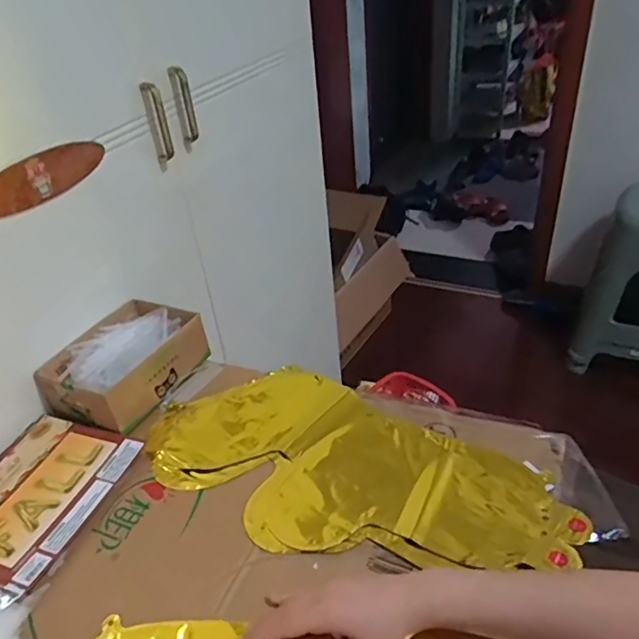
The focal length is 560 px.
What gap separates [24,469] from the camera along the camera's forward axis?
0.624 meters

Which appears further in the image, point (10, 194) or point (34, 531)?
point (10, 194)

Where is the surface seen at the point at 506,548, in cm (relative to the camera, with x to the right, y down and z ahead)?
(16.9, 20.7, 49.9)

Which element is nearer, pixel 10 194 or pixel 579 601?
pixel 579 601

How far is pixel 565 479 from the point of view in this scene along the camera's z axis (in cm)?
56.7

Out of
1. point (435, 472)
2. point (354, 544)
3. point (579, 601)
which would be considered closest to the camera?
point (579, 601)

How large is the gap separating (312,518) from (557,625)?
23.2cm

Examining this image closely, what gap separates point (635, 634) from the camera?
14.61 inches

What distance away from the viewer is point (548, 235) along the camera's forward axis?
2755mm

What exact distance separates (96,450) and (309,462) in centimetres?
25.2

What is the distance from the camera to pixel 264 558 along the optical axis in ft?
1.641

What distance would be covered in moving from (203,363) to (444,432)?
1.094ft

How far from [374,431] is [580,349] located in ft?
5.581

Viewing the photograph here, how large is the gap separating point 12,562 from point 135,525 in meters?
0.118

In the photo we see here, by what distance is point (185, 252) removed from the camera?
3.140 ft

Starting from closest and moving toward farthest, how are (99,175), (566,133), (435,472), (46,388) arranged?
(435,472), (46,388), (99,175), (566,133)

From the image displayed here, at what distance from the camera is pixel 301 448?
2.035ft

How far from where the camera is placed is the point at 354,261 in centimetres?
197.4

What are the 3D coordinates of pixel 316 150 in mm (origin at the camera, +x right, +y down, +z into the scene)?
(-9, -375, 1279)

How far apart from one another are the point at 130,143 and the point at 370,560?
2.260 ft

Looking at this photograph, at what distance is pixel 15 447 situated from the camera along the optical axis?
0.653 metres

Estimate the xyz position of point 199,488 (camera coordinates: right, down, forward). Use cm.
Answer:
(-13.1, 18.4, 58.8)

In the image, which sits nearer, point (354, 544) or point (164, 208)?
point (354, 544)
